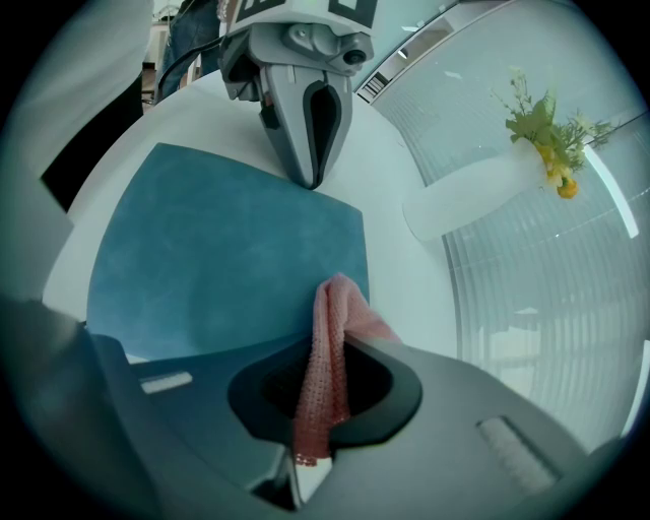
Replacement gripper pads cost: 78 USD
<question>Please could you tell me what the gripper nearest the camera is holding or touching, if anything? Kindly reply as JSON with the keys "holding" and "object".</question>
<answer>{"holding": true, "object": "pink textured cloth"}</answer>
<question>Estimate the camera's range to pixel (x=213, y=290).</question>
<answer>7.9 cm.</answer>
<question>Please report the distance between the lens and the point located at (x=223, y=254).</question>
<answer>8.9 cm.</answer>
<question>Any idea how far pixel (x=295, y=228) is from the point located at (x=223, y=254)?</question>
<answer>5.8 cm.</answer>
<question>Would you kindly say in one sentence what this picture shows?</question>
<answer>It shows a robot workspace with two grippers, a pink cloth, a blue-green mat on a white table and a white vase of flowers.</answer>
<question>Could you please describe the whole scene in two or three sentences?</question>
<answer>A wide, fisheye view looks over a white table with a blue-green mat on it, and a pink textured cloth is in the gripper nearest the camera. Another grey gripper reaches in from the top, and a white vase with yellow flowers and green leaves stands to the right. Beyond the table there is a pale, reflective surface on the right, and part of a person in jeans seems to be visible at the top left.</answer>
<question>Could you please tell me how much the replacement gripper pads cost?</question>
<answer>The replacement gripper pads cost 78 USD.</answer>
